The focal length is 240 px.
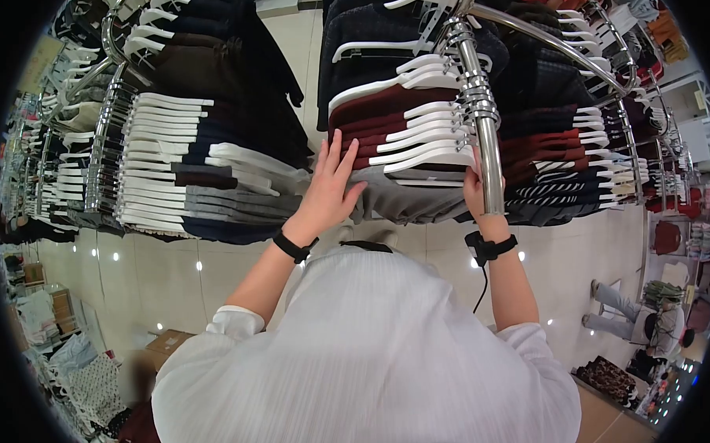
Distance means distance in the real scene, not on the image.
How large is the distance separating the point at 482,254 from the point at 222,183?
56.0cm

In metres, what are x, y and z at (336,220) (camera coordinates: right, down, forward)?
(-0.032, -0.001, 0.411)

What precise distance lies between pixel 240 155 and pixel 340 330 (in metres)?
0.435

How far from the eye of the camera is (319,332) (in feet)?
0.712

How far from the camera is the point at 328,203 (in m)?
0.391

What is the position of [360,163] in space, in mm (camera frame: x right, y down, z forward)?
(9, -99, 402)

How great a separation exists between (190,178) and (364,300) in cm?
40.8

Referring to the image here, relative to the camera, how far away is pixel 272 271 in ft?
1.219

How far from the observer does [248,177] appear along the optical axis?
537 mm

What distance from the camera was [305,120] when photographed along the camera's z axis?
1488 mm

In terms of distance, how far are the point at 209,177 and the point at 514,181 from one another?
30.55 inches

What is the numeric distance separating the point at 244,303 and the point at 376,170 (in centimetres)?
32.1

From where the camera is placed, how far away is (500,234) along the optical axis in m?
0.377

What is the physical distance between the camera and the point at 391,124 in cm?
38.9

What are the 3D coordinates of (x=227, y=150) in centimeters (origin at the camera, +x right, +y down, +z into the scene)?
(-27.2, -14.9, 44.4)

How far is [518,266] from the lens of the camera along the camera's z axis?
0.365m

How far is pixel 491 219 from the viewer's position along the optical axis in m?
0.379
